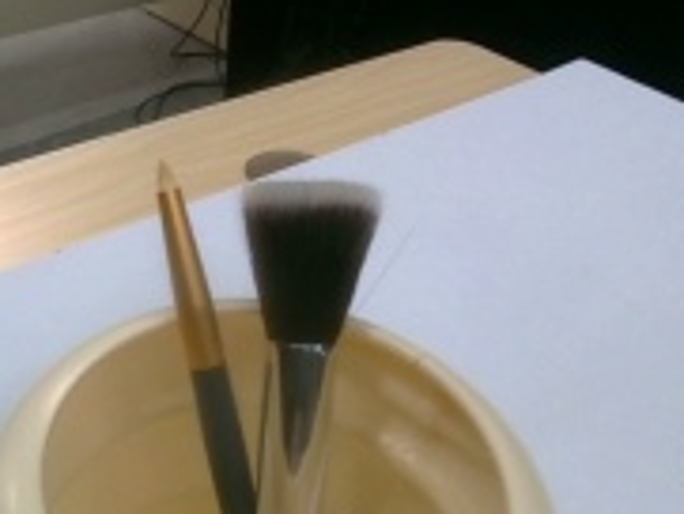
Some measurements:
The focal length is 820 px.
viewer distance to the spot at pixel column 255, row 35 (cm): 141.4
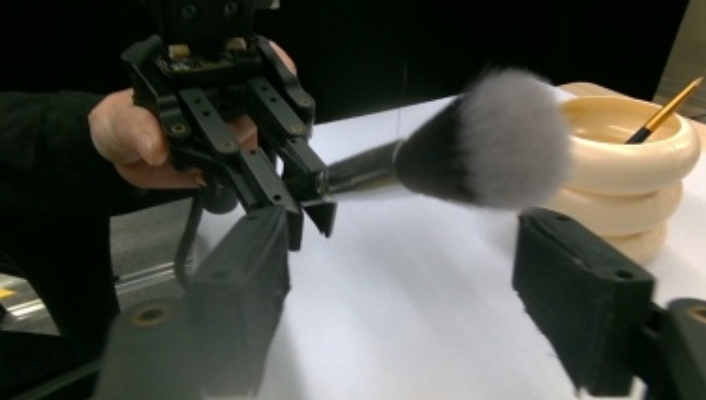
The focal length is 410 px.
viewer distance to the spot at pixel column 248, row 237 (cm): 8.6
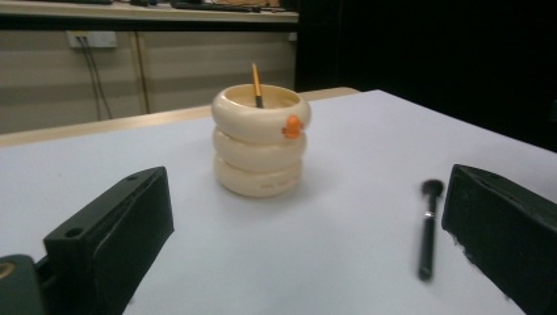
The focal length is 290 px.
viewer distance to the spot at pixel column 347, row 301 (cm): 21.1
